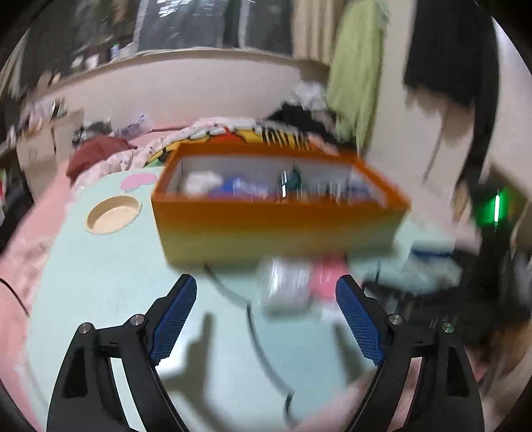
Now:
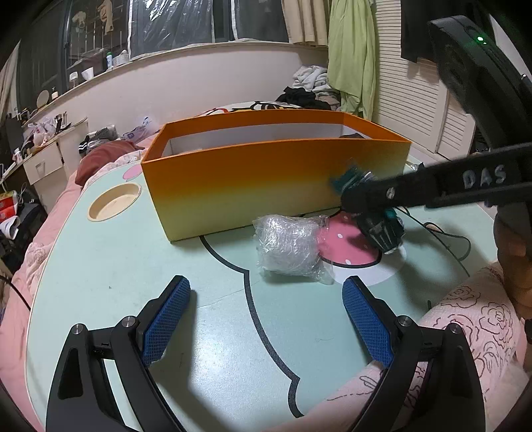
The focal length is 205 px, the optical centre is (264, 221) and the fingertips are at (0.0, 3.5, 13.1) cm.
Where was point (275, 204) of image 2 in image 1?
[276, 246]
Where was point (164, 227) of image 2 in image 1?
[165, 248]
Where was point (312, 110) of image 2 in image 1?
[315, 147]
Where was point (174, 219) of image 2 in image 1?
[177, 247]
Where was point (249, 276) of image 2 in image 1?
[251, 308]
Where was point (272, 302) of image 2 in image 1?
[272, 333]
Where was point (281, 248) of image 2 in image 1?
[284, 291]
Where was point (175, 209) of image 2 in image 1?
[180, 239]
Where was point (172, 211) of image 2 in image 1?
[176, 240]
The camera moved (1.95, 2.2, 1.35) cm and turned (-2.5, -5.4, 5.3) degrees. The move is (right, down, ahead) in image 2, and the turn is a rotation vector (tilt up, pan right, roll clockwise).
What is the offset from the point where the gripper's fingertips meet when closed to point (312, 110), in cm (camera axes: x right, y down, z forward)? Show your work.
Match in image 1: (315, 147)
Lens distortion: too large to triangulate
Depth ≈ 24.0 cm
Right of the camera ≈ 6.4 cm
Down from the camera ≈ -14.8 cm
From the fingertips = (right, down, depth) - fingertips = (6.4, -14.8, 24.0) - (0.0, 3.5, 13.1) = (6.4, -18.3, 10.9) cm
Would the fingertips close on that exact spot? no
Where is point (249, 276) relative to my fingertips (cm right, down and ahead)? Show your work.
Match in image 1: (251, 308)
Lens distortion: small
Without the rotation = (251, 308) rotated by (2.5, 5.4, -5.3) degrees = (278, 298)
Shift in x = 278 - 249 = 29 px
Pixels from centre = 278 - 264 = 14 px
Depth = (focal length * move right - pixels from centre * move ahead) / shift = (205 * 1.95 - 14 * 1.35) / 29 = (399.75 - 18.9) / 29 = 380.85 / 29 = 13.1 cm
Right of the camera ≈ -1.0 cm
Down from the camera ≈ 3.7 cm
From the fingertips = (right, down, depth) - fingertips = (-1.0, 3.7, 13.1) - (0.0, 3.5, 13.1) = (-1.0, 0.2, 0.0) cm
Would the fingertips close on that exact spot? yes
